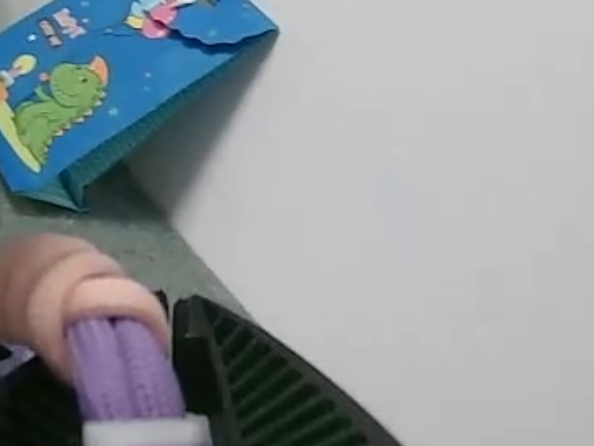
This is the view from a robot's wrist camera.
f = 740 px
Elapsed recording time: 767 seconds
So is the blue dinosaur gift bag located at 108,63 further from the camera than 1.3 m, would you say? (yes/no) Answer: no
What is the true 3D distance from point 68,23 to the white wall located at 476,98? Answer: 0.395 m
Am I right that point 416,118 is closer to the camera than point 141,52, or not? (yes/no) Answer: yes
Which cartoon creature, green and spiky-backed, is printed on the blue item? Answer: Dinosaur
Is the white wall located at 476,98 or point 68,23 the nearer one? Answer: the white wall located at 476,98
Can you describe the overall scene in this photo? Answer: A colourful printed bag or box with a cartoon on it leans near a plain pale surface that fills the right side. In the lower left, a purple ribbed item and a blurry peach-coloured object sit in front of a black slatted piece.
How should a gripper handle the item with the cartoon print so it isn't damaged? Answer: Grip it gently, without crushing it
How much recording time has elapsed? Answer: 767 seconds
